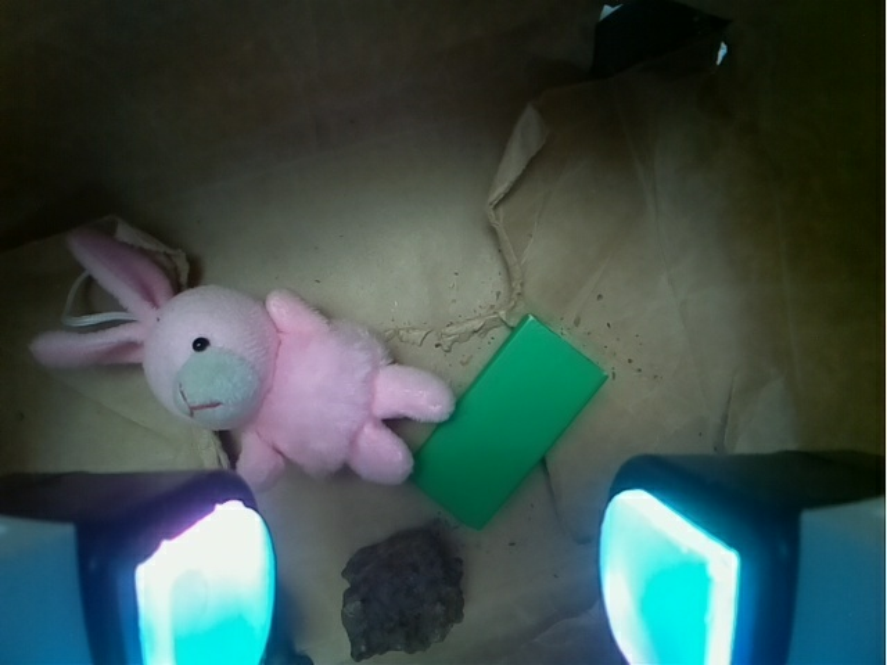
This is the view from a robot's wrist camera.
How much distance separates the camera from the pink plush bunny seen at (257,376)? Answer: About 11.1 cm
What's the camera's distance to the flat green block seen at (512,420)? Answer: About 13.3 cm
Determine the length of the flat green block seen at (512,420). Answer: About 6.1 cm
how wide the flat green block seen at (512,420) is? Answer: About 3.0 cm
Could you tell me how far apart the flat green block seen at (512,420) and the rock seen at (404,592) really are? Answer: About 5.9 cm
